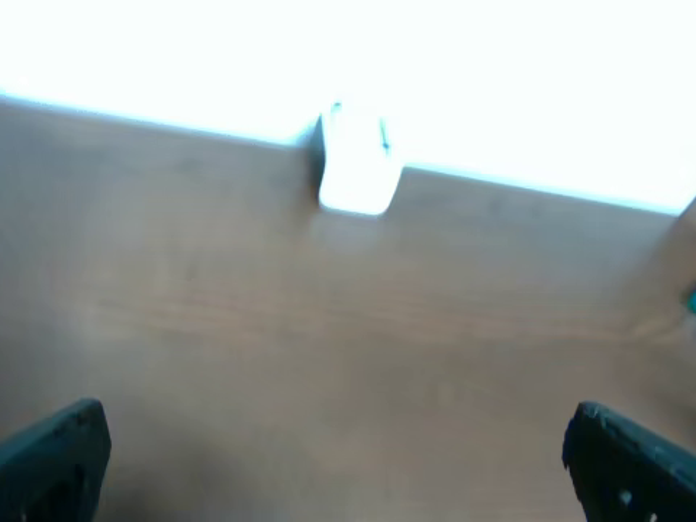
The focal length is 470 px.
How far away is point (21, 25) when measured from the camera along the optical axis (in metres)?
0.459

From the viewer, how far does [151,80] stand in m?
0.531

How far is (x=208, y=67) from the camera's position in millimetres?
541

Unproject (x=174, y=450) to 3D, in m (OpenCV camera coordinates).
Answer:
(-0.099, 0.108, 0.264)

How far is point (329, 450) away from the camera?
29.9 cm

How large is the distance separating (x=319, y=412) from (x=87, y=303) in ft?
0.586

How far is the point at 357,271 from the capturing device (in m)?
0.463

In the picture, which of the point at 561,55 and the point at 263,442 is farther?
the point at 561,55

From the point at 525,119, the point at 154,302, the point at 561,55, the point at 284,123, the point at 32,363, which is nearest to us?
the point at 32,363

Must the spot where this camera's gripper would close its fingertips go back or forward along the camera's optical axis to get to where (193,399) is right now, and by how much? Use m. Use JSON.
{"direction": "forward", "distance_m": 0.199}

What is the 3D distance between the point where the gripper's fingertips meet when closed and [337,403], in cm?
24.3

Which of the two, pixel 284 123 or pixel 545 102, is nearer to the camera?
pixel 284 123

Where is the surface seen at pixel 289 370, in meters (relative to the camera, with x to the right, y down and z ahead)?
(-0.043, 0.079, 0.338)

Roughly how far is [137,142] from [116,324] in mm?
274

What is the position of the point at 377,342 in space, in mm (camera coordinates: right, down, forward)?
(24, 68, 392)

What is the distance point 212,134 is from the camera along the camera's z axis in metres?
0.591

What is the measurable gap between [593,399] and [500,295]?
13.7 cm

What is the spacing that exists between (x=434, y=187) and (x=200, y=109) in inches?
13.29

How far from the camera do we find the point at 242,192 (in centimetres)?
50.6

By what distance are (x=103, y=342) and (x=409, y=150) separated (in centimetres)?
52.5

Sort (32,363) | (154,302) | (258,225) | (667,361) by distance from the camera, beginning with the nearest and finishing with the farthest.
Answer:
1. (32,363)
2. (154,302)
3. (258,225)
4. (667,361)

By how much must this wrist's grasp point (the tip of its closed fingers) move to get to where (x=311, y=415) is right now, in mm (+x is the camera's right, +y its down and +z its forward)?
(-21, 70, 220)

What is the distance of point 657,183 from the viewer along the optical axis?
0.924 metres

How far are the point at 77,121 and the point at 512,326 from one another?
1.690 ft

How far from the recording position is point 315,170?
1.990 ft

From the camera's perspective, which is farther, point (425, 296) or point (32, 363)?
point (425, 296)

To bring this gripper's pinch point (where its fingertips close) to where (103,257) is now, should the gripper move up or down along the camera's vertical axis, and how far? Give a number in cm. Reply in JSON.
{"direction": "up", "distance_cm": 3.7}
